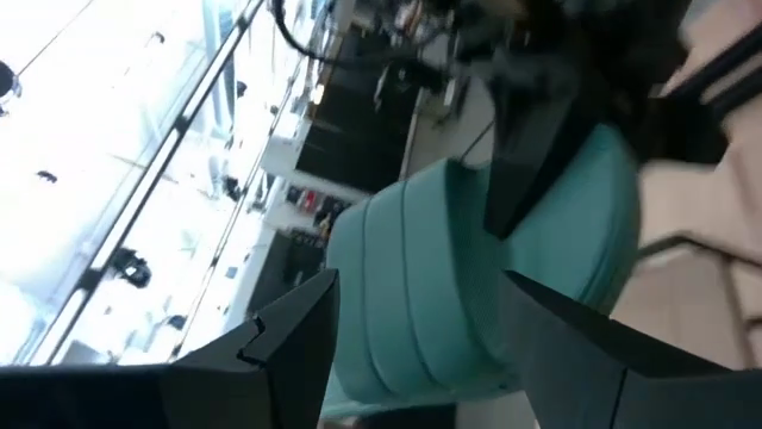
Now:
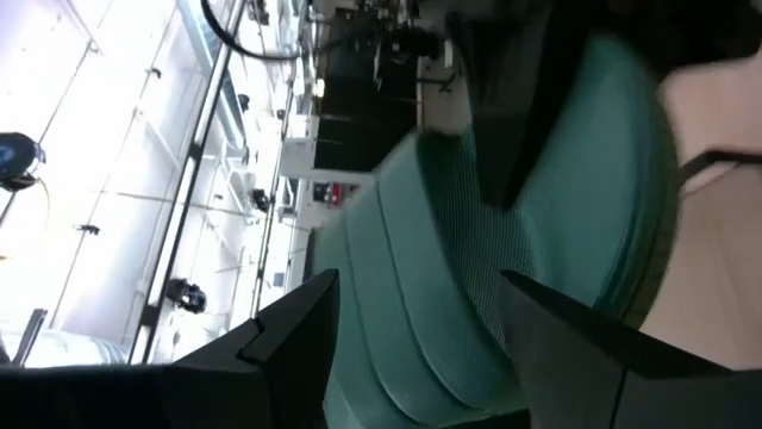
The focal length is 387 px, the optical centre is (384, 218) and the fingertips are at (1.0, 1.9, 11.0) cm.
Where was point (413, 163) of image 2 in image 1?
[439, 183]
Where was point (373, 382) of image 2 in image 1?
[365, 359]
